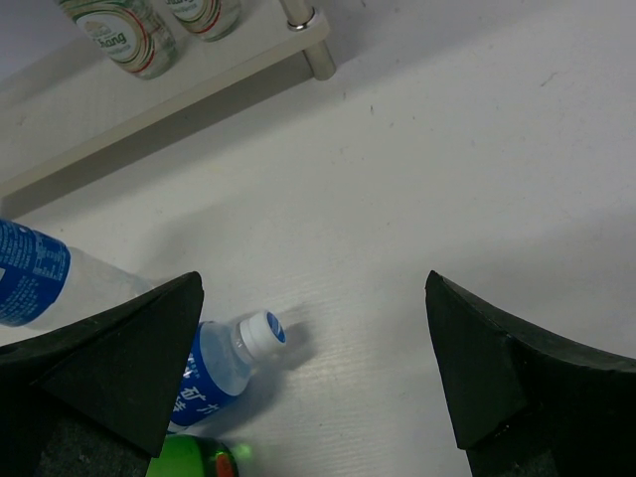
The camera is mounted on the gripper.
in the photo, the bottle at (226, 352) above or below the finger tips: Below.
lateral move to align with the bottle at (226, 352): Left by 0.064 m.
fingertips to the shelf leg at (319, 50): 0.298 m.
